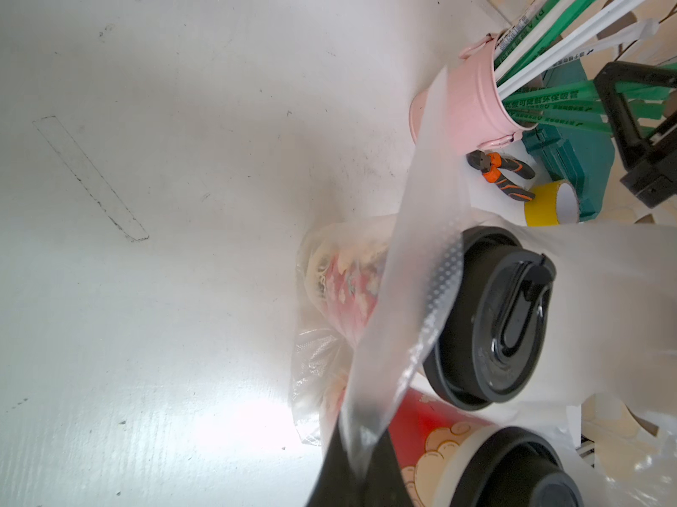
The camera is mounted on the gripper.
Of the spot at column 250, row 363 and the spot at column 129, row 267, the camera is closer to the spot at column 129, row 267.
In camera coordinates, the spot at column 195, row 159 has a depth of 24 centimeters.
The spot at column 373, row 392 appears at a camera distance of 8 centimeters.
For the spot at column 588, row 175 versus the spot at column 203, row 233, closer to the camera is the spot at column 203, row 233.
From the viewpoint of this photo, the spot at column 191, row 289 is 23 centimeters away.
